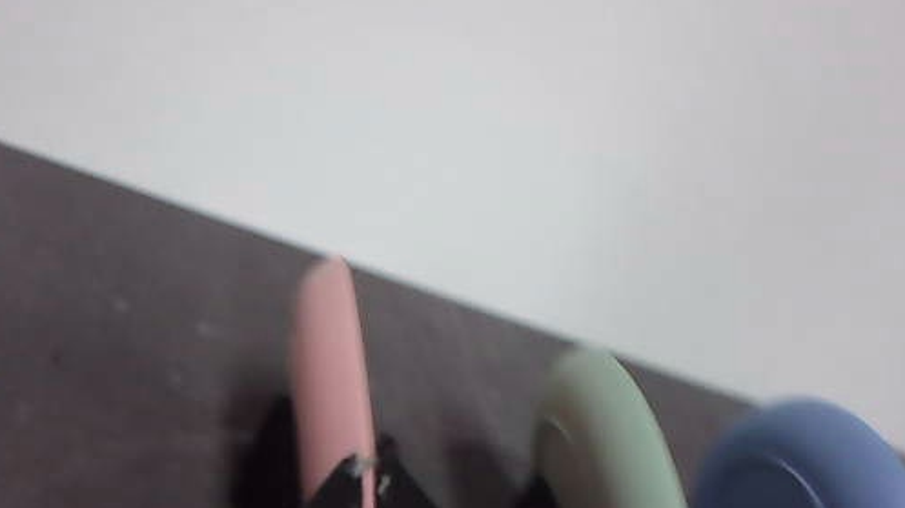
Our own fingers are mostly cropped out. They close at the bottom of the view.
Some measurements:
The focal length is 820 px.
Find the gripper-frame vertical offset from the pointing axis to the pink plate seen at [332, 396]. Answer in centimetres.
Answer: Move the gripper 8.8 cm down.
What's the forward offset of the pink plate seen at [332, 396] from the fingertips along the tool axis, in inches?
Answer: That'd be 7.5 in.
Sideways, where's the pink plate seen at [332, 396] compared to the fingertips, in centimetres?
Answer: Looks like 1.6 cm to the left.
